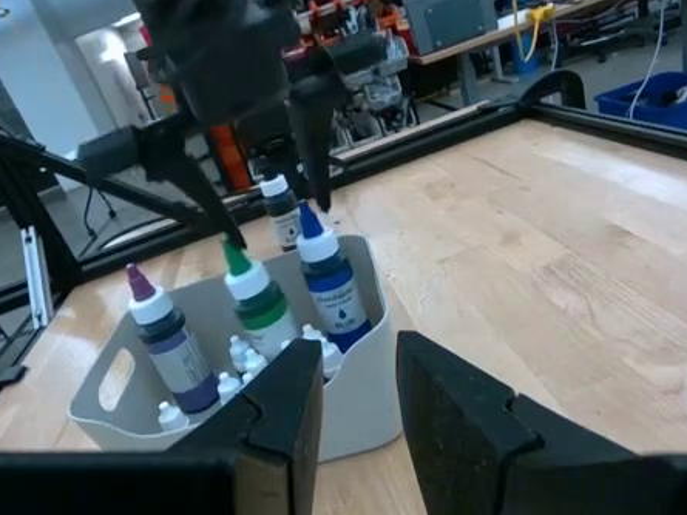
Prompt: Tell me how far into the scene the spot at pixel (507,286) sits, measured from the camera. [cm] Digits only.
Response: 39.0

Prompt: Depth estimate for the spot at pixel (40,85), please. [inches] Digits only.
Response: 154.6

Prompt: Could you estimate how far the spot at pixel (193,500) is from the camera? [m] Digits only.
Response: 0.035

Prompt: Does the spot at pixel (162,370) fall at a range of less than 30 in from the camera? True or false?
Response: True.

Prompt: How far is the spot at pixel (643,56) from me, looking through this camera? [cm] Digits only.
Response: 310.8

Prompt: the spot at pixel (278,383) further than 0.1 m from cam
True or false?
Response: False.

